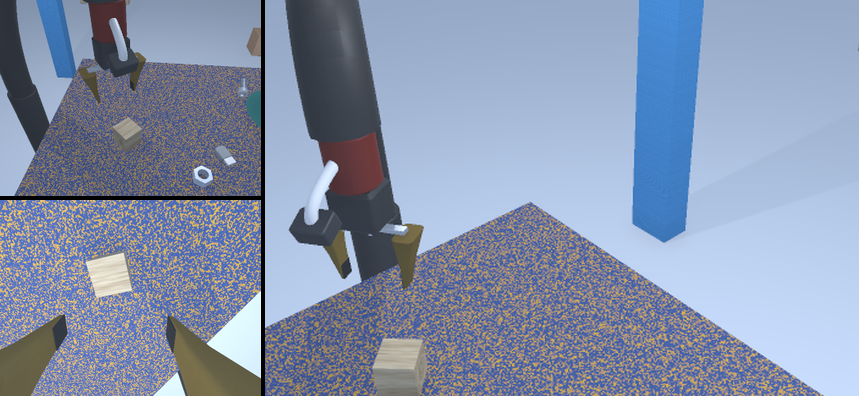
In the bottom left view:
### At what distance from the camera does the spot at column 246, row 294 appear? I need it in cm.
Looking through the camera, the spot at column 246, row 294 is about 28.6 cm away.

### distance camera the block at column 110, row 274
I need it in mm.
The distance from the camera to the block at column 110, row 274 is 221 mm.

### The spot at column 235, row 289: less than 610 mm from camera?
Yes

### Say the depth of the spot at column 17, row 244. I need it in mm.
The camera is separated from the spot at column 17, row 244 by 258 mm.

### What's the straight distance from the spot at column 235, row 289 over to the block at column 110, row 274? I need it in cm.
Measured in 3D, the distance from the spot at column 235, row 289 to the block at column 110, row 274 is 21.6 cm.

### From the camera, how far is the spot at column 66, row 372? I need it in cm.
The spot at column 66, row 372 sits 35.1 cm from the camera.

